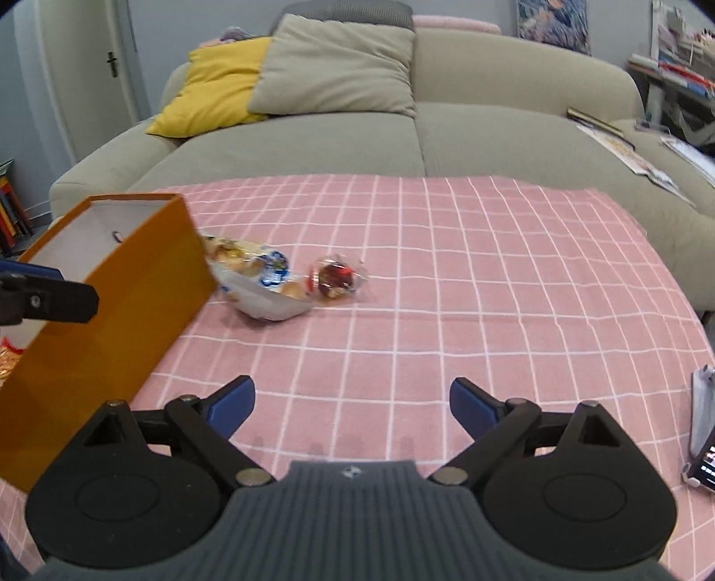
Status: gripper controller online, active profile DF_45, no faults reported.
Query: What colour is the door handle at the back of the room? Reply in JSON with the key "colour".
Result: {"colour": "black"}
Query: I need to know which of the pink checked cloth at [492, 277] and the point at [249, 93] is farther from the camera.
Result: Farther: the point at [249, 93]
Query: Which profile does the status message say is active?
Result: The active profile is DF_45.
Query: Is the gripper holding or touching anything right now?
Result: No, the gripper is open and isn't holding or touching anything.
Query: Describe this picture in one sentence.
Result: A robot gripper is held over a table with a checked cover, on which there are a box and some small wrapped items, with a sofa and cushions behind it.
